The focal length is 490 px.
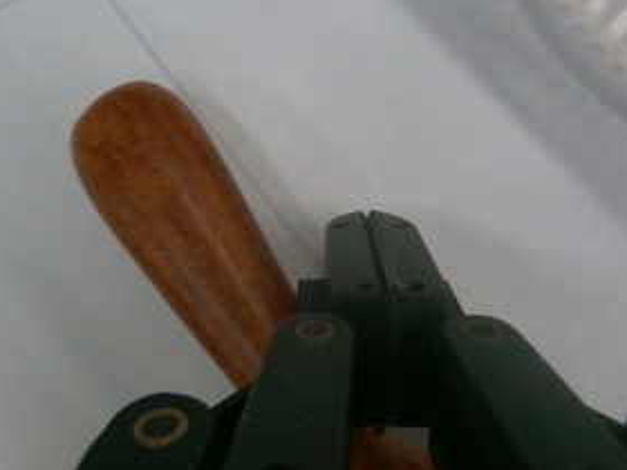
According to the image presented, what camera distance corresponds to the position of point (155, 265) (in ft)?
0.336

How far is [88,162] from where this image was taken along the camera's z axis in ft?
0.352

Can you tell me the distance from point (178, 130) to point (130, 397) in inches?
2.53

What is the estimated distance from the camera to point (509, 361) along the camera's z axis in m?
0.063

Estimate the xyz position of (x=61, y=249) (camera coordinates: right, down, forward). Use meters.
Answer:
(-0.063, 0.004, 0.123)

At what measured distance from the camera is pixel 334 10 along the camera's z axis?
12.7cm

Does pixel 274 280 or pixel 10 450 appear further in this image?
pixel 10 450

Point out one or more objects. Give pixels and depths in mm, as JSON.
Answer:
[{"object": "wooden brush handle", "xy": [173, 218], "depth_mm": 103}]

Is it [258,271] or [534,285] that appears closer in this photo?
[258,271]

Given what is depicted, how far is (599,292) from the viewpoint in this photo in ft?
0.374

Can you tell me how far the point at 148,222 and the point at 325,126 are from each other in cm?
4.9

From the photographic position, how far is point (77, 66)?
13.0 centimetres

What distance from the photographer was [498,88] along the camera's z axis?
0.122 metres

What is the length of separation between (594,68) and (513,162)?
31 millimetres

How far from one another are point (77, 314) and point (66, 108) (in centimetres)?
5.4

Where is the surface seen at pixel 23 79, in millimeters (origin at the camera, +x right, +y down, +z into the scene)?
(-77, -42, 130)

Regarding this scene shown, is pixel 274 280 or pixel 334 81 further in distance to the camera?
pixel 334 81

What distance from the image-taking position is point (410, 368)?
7.6 cm
